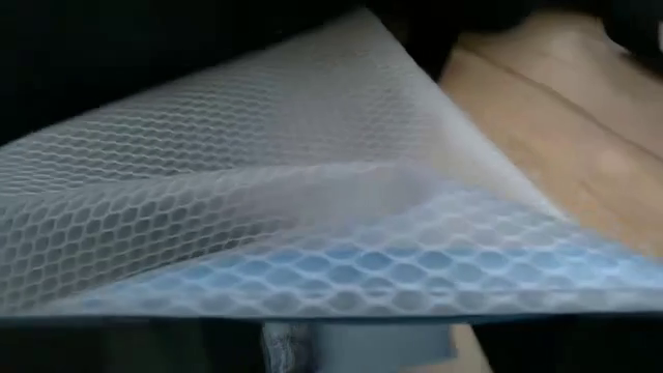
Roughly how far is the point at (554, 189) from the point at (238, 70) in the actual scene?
That's roughly 13.1cm.
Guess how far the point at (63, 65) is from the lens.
I'd estimate 10.7cm.
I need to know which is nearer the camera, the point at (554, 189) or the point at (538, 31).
the point at (554, 189)
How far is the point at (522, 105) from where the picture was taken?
It's 15.0cm away.
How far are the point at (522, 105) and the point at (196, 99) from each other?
My estimate is 13.8cm.
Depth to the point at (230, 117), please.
Somewhere near 11.2cm.
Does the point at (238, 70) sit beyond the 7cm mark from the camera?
Yes
